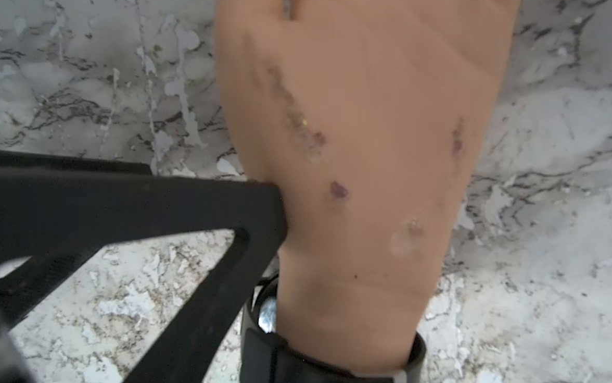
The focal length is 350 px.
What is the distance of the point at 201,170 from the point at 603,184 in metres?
0.15

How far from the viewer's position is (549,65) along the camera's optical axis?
0.12m

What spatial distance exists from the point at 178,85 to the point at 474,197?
0.12 metres

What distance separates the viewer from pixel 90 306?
17.1 cm

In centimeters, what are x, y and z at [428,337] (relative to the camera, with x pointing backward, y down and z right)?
(-14.0, 5.6, 5.1)

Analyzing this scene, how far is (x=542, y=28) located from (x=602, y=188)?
5.6 cm

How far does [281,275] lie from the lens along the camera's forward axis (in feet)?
0.36

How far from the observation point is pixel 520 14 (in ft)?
0.39

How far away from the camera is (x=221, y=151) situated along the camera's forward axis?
147mm

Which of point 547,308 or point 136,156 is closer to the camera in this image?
point 547,308

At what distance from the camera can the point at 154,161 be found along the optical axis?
0.15 metres

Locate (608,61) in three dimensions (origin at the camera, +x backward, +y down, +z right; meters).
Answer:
(-0.116, -0.040, 0.100)

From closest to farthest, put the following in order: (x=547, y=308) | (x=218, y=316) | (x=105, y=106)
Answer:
(x=218, y=316), (x=547, y=308), (x=105, y=106)

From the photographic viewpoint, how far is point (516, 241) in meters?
0.13

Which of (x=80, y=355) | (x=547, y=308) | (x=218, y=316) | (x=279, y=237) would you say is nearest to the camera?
(x=218, y=316)

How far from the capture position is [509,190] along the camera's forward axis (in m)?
0.13

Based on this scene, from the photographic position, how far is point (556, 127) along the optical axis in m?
0.12

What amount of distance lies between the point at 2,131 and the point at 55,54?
0.04m

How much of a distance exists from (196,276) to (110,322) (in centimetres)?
5.4

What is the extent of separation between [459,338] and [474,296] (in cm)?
1.8

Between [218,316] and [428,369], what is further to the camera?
[428,369]

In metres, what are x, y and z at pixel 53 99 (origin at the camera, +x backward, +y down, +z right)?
(-0.159, -0.037, -0.111)
